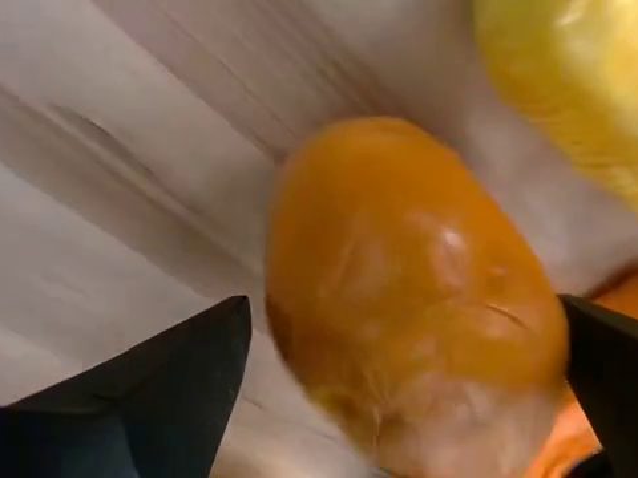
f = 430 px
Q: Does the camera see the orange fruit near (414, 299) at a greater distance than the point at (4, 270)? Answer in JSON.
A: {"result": false}
